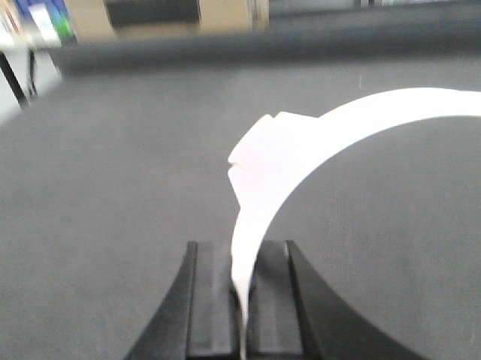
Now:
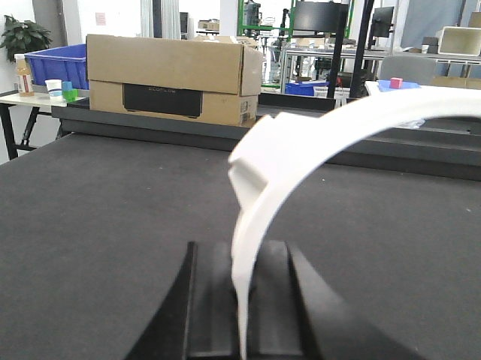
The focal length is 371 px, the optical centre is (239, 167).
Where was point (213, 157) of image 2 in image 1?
[224, 73]
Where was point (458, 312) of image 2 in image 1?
out of view
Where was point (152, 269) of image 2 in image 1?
[168, 232]
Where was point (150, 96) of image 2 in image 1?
[138, 12]
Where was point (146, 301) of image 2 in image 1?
[164, 274]
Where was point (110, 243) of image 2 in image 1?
[117, 204]
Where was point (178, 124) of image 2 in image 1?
[177, 41]
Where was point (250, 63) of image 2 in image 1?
out of view
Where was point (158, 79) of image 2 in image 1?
out of view
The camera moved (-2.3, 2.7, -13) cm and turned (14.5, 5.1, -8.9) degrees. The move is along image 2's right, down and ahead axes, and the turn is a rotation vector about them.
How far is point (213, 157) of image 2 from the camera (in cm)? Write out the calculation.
Match in image 1: (224, 73)
Lens distortion: small
Without the rotation = (224, 73) rotated by (-14.5, -5.1, 8.9) degrees = (199, 165)
Shift in x = 199 − 213 = -14 px
Pixels from centre = 199 − 239 = -40 px
Depth = (focal length × move right − pixels from centre × move ahead) / shift = (371 × (-2.3) − (-40) × (-13)) / (-14) = (-853.3 − 520) / (-14) = -1373.3 / (-14) = 98.1 cm
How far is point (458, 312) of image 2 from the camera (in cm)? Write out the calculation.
Match in image 1: out of view, so can't triangulate
Estimated depth ≈ 50.3 cm
